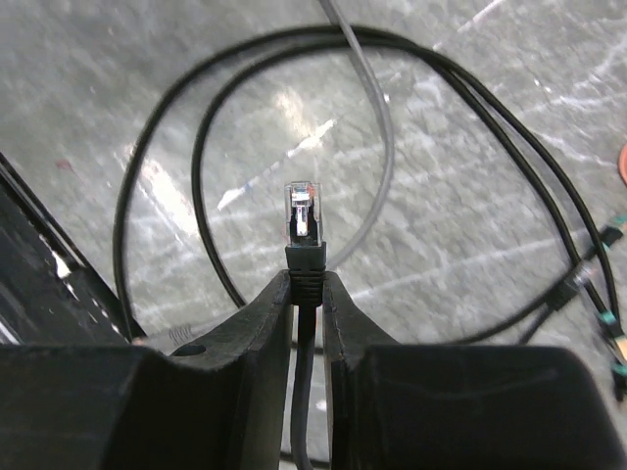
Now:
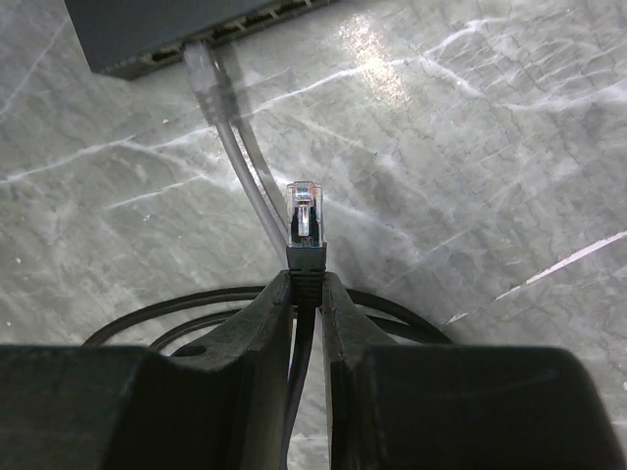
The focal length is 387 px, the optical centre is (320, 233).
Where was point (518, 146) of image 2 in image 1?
out of view
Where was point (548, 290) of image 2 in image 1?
[485, 23]
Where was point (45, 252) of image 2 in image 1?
[136, 22]
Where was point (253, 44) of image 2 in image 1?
out of view
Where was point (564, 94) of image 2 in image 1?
out of view
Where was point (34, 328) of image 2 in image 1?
[116, 91]
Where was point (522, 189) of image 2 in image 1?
out of view
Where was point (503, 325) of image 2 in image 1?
[463, 49]
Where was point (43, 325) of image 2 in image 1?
[125, 87]
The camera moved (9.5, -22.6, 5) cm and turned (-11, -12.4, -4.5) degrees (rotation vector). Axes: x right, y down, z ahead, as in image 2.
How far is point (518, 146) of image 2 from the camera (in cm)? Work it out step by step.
In image 1: out of view, so can't triangulate
Estimated depth ≈ 16.2 cm
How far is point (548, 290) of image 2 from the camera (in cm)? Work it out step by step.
In image 1: (485, 23)
Lens distortion: small
Without the rotation = (485, 23) rotated by (11, 12.4, 4.5) degrees = (658, -107)
Disparity in y = -107 − 290 = -397 px
Pixels from centre = -107 − 233 = -340 px
Depth = (focal length × move down − pixels from centre × move ahead) / disparity = (387 × (-22.6) − (-340) × 5) / (-397) = (-8746.2 − (-1700)) / (-397) = -7046.2 / (-397) = 17.7 cm
